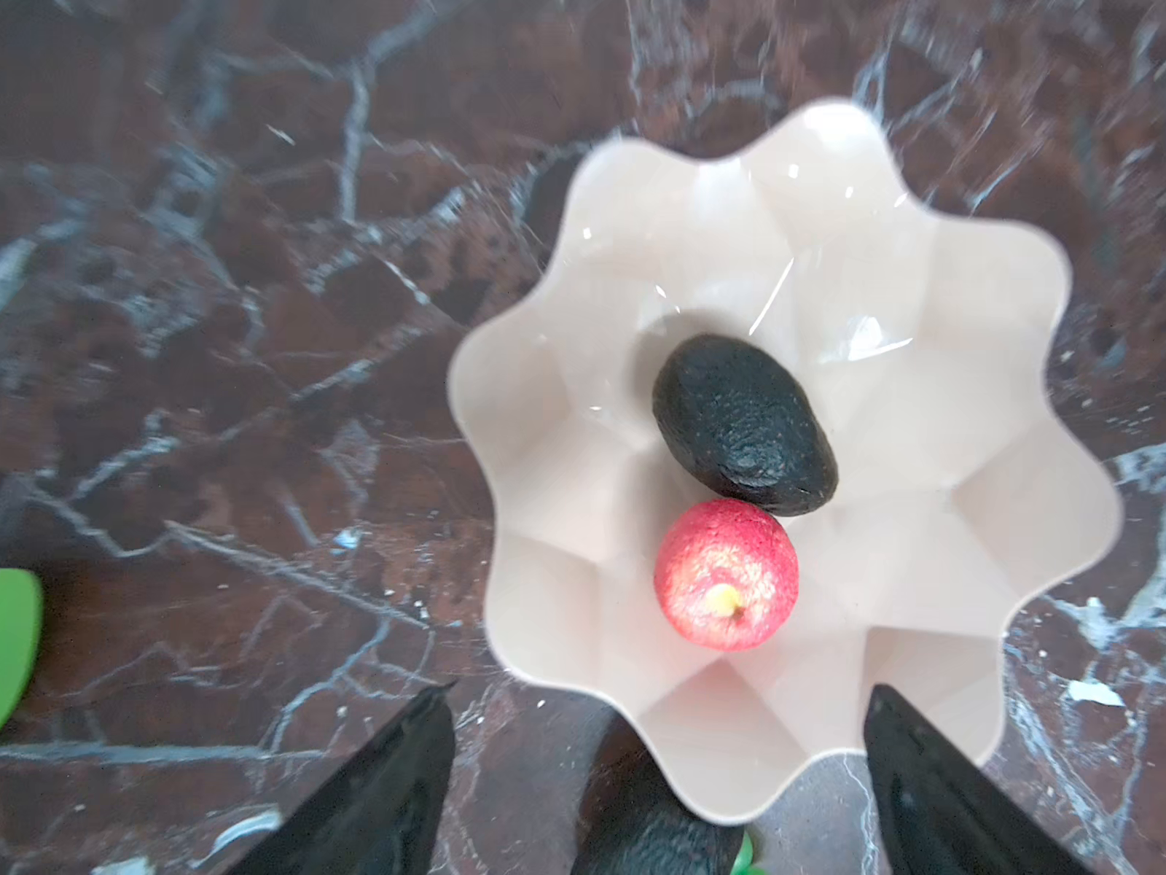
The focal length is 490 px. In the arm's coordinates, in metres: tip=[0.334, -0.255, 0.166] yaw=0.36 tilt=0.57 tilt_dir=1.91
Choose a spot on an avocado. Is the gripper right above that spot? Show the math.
Avocado: at (744, 435)
Where the gripper would land: (647, 588)
Error right in the image ≈ 0.038 m
Error up in the image ≈ 0.062 m
Image right, in the arm's axes = (cos(yaw), sin(yaw)) = (cos(0.36), sin(0.36)) = (0.936, 0.352)
Image up, in the arm's axes = (-sin(yaw), cos(yaw)) = (-0.352, 0.936)
Move = error right * image right + error up * image up = 0.038 * (0.936, 0.352) + 0.062 * (-0.352, 0.936) = (0.014, 0.071) m
Target = tip + move = (0.334, -0.255) + (0.014, 0.071) = (0.348, -0.184) m
Distance to move = sqrt(0.014^2 + 0.071^2) = 0.072 m
Lined up (within 0.02 m)? 0.072 >= 0.02, so no
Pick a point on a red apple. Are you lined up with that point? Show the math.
Red apple: at (725, 569)
Where the gripper would land: (647, 588)
Error right in the image ≈ 0.030 m
Error up in the image ≈ 0.013 m
Image right, in the arm's axes = (cos(yaw), sin(yaw)) = (cos(0.36), sin(0.36)) = (0.936, 0.352)
Image up, in the arm's axes = (-sin(yaw), cos(yaw)) = (-0.352, 0.936)
Move = error right * image right + error up * image up = 0.030 * (0.936, 0.352) + 0.013 * (-0.352, 0.936) = (0.024, 0.023) m
Target = tip + move = (0.334, -0.255) + (0.024, 0.023) = (0.358, -0.232) m
Distance to move = sqrt(0.024^2 + 0.023^2) = 0.033 m
Lined up (within 0.02 m)? 0.033 >= 0.02, so no
